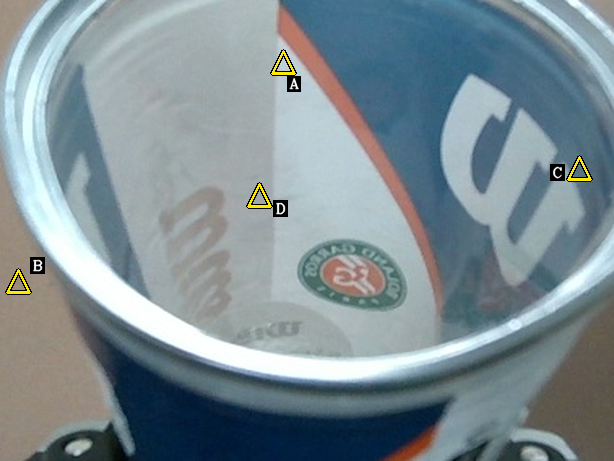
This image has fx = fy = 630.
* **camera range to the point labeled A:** 5.8 in
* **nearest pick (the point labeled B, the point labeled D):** the point labeled D
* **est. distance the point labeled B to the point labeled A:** 9.0 in
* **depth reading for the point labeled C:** 4.8 in
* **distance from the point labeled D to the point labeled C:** 3.3 in
